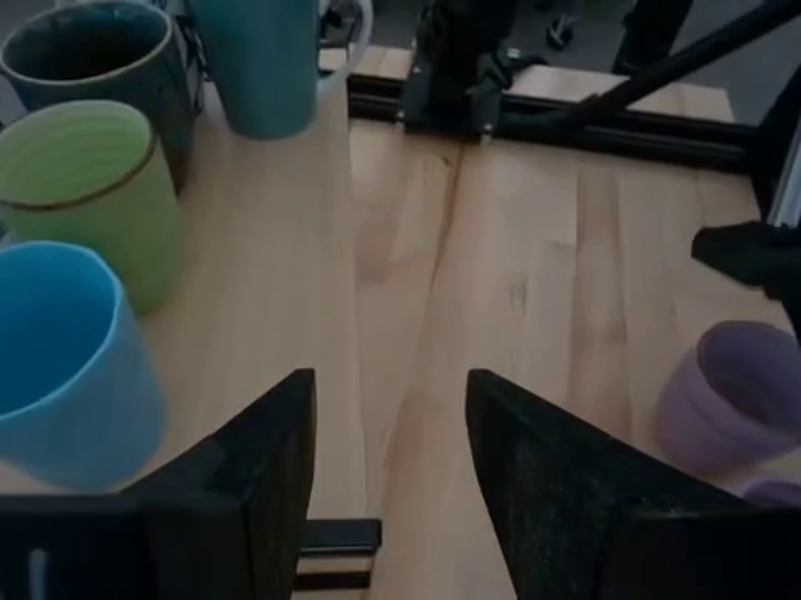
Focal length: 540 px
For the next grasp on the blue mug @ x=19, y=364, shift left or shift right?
Should be left.

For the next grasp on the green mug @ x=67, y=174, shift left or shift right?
Should be left.

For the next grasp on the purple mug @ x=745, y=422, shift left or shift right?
Should be right.

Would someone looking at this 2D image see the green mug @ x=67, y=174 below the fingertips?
No.

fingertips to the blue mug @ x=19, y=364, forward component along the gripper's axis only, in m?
0.14m forward.

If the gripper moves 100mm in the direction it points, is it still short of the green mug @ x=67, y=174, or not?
yes

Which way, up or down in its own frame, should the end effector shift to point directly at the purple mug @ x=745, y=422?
Move the gripper down.

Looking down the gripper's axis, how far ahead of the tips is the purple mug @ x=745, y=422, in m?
0.20m.

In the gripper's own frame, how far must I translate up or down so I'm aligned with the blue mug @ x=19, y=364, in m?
It's 0.06m down in the gripper's frame.

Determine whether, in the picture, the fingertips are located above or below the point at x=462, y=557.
The fingertips appear above the point at x=462, y=557 in the picture.

